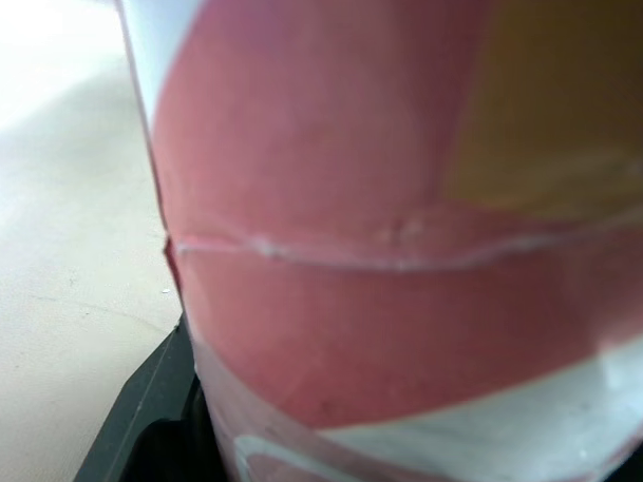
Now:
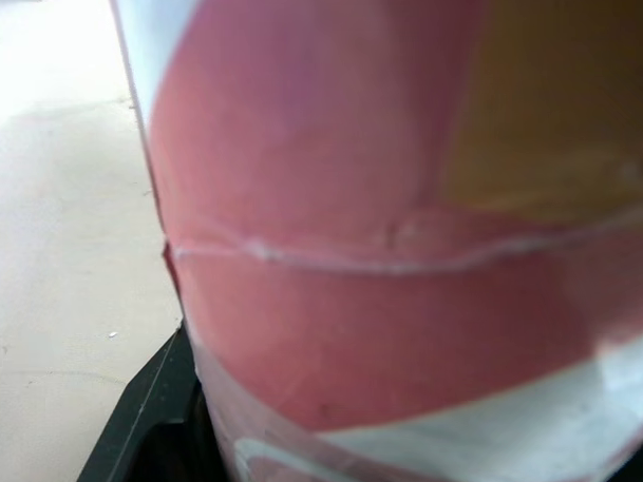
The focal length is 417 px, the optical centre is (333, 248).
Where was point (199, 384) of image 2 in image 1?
on the gripper
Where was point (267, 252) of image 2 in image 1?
moved
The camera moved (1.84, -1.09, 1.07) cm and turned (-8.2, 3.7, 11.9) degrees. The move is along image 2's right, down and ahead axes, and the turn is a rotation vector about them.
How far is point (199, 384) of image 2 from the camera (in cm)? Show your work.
Same point in image 1: it moves with the camera, so can't triangulate
Depth ≈ 6.2 cm
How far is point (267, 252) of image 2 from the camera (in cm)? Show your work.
Same point in image 1: it moved, so can't triangulate
Depth ≈ 8.2 cm
